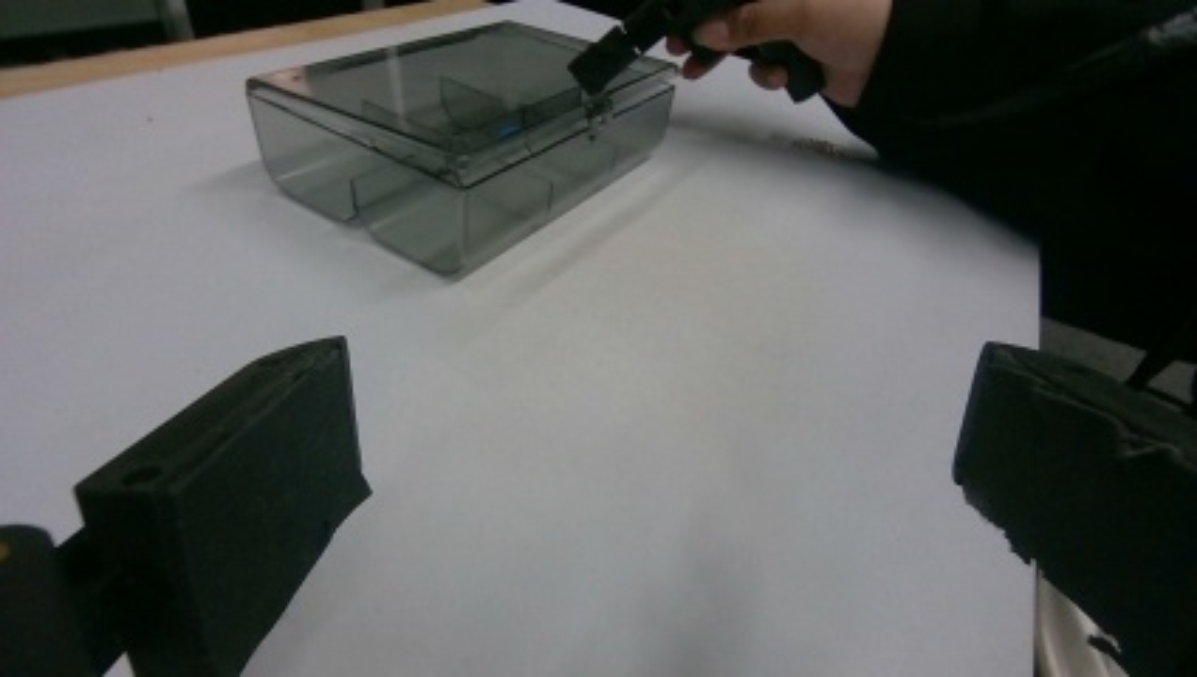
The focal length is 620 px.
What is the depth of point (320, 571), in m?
0.15
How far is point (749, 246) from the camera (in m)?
0.31
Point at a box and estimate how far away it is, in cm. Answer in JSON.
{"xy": [438, 139], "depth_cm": 22.9}
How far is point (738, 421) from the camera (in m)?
0.22
